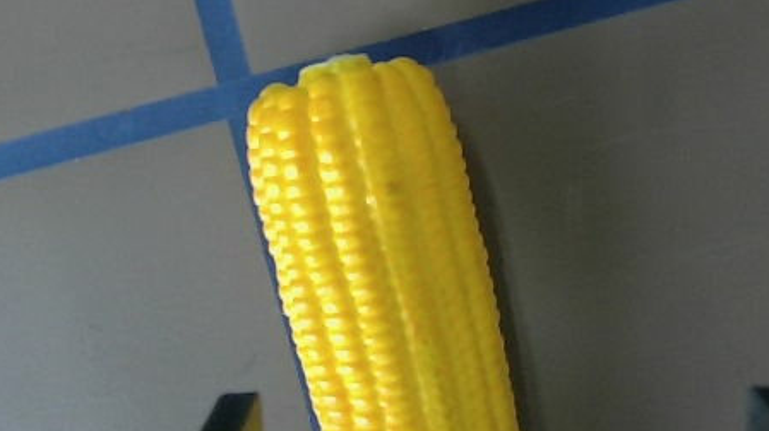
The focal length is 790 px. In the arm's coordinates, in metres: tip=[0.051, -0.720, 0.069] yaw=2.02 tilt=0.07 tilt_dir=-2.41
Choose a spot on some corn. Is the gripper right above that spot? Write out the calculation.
Corn: pixel (360, 185)
Spot straight below the gripper: (490, 359)
Gap right in the picture: about -0.030 m
Gap up in the picture: about 0.043 m
Picture right, in the arm's axes = (cos(yaw), sin(yaw)) = (cos(2.02), sin(2.02)) = (-0.434, 0.901)
Picture up, in the arm's axes = (-sin(yaw), cos(yaw)) = (-0.901, -0.434)
Move = gap right * picture right + gap up * picture up = -0.030 * (-0.434, 0.901) + 0.043 * (-0.901, -0.434) = (-0.026, -0.046) m
Target = tip + move = (0.051, -0.720) + (-0.026, -0.046) = (0.025, -0.766) m
Distance to move = sqrt((-0.026)^2 + (-0.046)^2) = 0.053 m
Lined up (within 0.02 m)? 0.053 >= 0.02, so no
